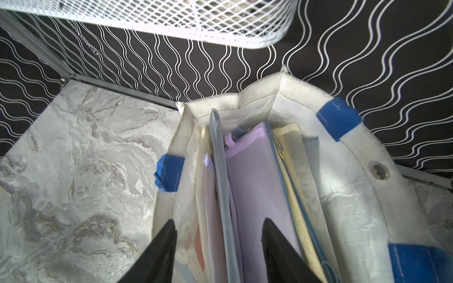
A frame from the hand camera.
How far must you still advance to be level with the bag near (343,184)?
Approx. 8.5 centimetres.

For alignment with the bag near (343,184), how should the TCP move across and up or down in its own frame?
14.5 centimetres to the right, then 4.1 centimetres down.

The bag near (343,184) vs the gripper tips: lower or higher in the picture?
Higher.

